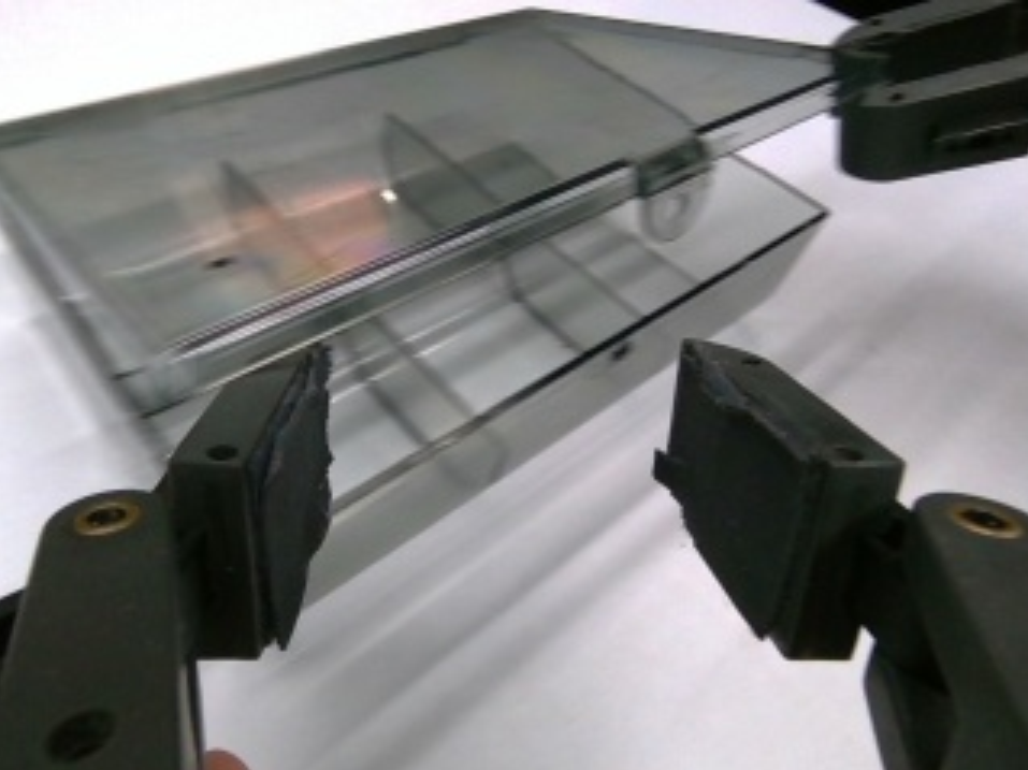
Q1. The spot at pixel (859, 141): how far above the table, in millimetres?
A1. 70 mm.

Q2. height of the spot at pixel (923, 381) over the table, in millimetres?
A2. 0 mm.

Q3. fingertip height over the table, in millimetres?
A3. 56 mm.

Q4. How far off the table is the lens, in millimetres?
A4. 144 mm.

